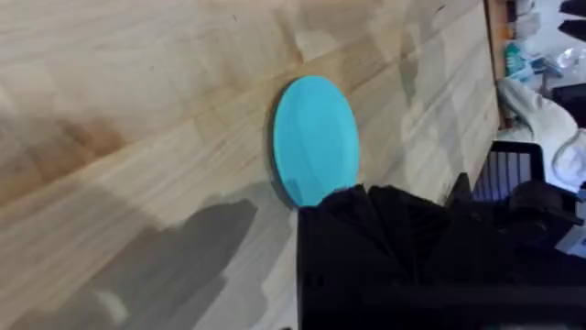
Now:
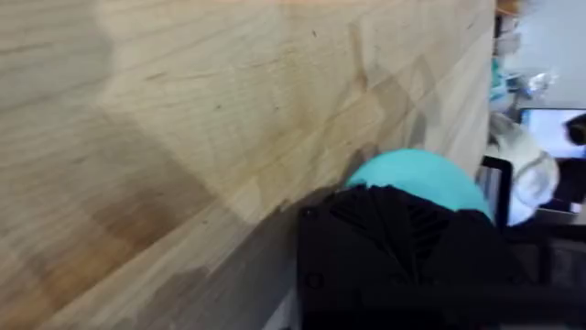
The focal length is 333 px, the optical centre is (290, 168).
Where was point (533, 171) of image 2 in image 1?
[571, 150]
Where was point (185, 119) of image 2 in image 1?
[124, 74]
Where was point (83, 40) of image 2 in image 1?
[47, 25]
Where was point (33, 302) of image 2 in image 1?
[29, 175]
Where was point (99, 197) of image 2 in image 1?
[66, 118]
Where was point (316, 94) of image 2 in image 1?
[245, 63]
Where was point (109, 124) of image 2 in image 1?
[69, 74]
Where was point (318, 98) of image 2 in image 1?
[247, 66]
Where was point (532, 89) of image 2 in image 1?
[562, 66]
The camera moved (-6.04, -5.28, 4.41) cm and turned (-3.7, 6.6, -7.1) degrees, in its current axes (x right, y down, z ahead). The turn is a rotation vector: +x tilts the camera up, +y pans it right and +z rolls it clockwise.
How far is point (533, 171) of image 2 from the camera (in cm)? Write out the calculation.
In image 1: (571, 150)
Lens distortion: small
Without the rotation = (571, 150) rotated by (3.7, -6.6, 7.1) degrees = (513, 161)
Shift in x = 513 − 533 = -20 px
Pixels from centre = 513 − 290 = 223 px
Depth = (focal length × move right − pixels from centre × move ahead) ÷ shift = (333 × (-6.04) − 223 × 4.41) ÷ (-20) = (-2011.32 − 983.43) ÷ (-20) = -2994.75 ÷ (-20) = 149.7 cm
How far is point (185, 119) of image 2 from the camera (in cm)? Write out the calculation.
In image 1: (124, 74)
Lens distortion: small
Without the rotation = (124, 74) rotated by (3.7, -6.6, 7.1) degrees = (84, 19)
Shift in x = 84 − 185 = -101 px
Pixels from centre = 84 − 290 = -206 px
Depth = (focal length × move right − pixels from centre × move ahead) ÷ shift = (333 × (-6.04) − (-206) × 4.41) ÷ (-101) = (-2011.32 − (-908.46)) ÷ (-101) = -1102.86 ÷ (-101) = 10.9 cm
